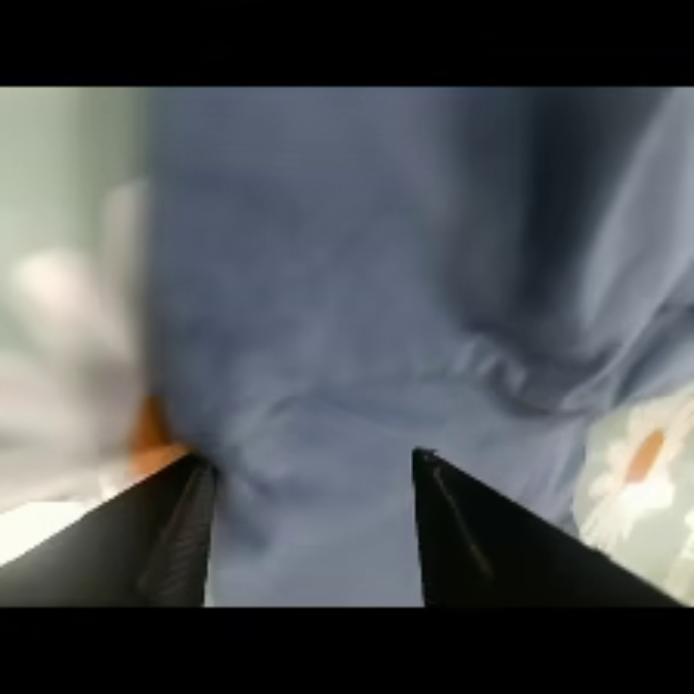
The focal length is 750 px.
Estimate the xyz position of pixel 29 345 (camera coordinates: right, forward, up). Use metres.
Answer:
(-0.054, 0.137, 0.003)

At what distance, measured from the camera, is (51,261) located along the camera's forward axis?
134 millimetres

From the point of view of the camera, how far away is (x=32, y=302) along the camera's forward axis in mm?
135

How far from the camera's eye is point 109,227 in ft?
0.46

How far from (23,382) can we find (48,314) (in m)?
0.01

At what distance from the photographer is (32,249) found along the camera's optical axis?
131 millimetres

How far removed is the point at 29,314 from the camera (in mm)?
135

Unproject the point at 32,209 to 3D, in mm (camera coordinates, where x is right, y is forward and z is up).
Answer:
(-50, 128, 26)

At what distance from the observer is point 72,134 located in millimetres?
127

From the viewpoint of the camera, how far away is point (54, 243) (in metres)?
0.13

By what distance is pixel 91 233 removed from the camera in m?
0.14

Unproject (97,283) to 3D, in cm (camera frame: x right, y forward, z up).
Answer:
(-4.3, 14.2, 1.4)

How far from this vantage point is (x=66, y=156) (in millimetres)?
128

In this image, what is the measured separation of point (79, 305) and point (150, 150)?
0.105 ft
